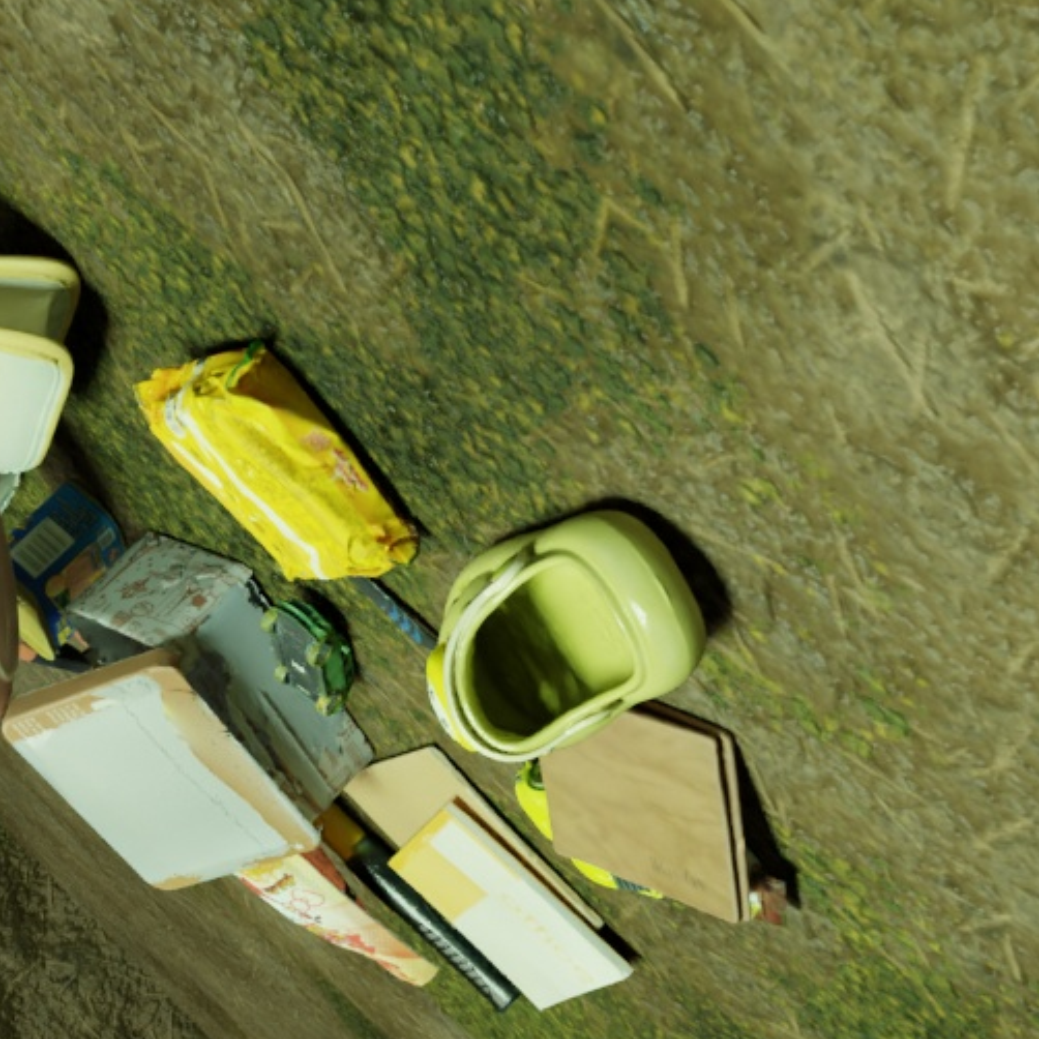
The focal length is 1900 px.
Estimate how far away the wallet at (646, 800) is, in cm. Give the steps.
Endpoints: (671, 707), (672, 899)
Actual size ~ 8.6 cm
Apparent size = sqrt((672 - 671)**2 + (899 - 707)**2) = 192 px
Distance = focal length * actual size / apparent size = 1900 * 8.6 / 192 = 85.1 cm
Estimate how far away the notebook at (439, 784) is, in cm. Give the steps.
Endpoints: (424, 746), (598, 927)
Actual size ~ 15.7 cm
Apparent size = sqrt((598 - 424)**2 + (927 - 746)**2) = 251 px
Distance = focal length * actual size / apparent size = 1900 * 15.7 / 251 = 118.8 cm
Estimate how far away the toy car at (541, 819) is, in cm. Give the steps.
Endpoints: (527, 762), (658, 899)
Actual size ~ 9.6 cm
Apparent size = sqrt((658 - 527)**2 + (899 - 762)**2) = 190 px
Distance = focal length * actual size / apparent size = 1900 * 9.6 / 190 = 96.0 cm
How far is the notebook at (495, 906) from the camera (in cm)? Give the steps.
Endpoints: (420, 828), (591, 992)
Actual size ~ 14.9 cm
Apparent size = sqrt((591 - 420)**2 + (992 - 828)**2) = 237 px
Distance = focal length * actual size / apparent size = 1900 * 14.9 / 237 = 119.5 cm
